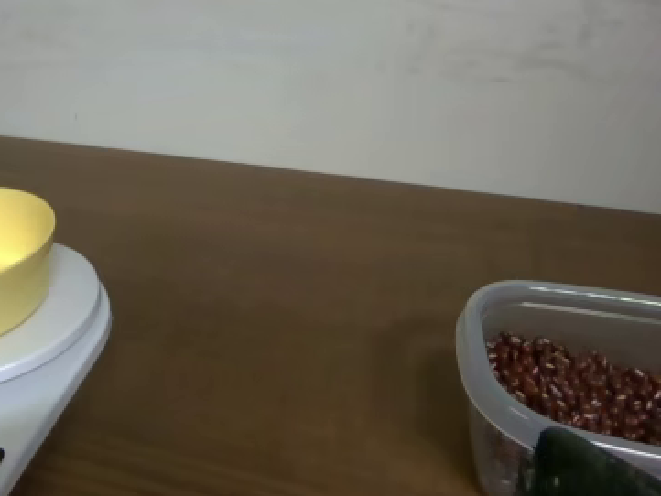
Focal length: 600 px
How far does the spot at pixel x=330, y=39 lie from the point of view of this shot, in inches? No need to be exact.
22 in.
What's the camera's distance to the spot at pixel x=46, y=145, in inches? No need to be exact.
25 in.
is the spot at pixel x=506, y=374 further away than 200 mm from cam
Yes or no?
Yes.
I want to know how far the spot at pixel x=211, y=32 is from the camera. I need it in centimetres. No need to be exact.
57 cm.
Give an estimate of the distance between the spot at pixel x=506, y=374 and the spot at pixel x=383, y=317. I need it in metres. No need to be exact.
0.12 m.
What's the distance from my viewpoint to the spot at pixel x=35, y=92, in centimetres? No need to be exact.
62 cm.
